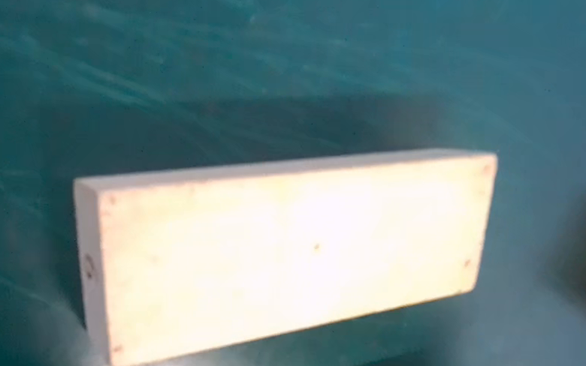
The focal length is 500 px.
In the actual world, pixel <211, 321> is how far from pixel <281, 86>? Approx. 42 millimetres.
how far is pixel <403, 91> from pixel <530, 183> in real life Approx. 48 millimetres.
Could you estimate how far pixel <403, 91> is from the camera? Approx. 113 millimetres.
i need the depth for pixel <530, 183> Approx. 141 millimetres.
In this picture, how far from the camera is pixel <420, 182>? Approx. 97 millimetres.
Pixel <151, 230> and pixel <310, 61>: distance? Approx. 45 millimetres.
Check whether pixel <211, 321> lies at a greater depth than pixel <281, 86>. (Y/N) N.
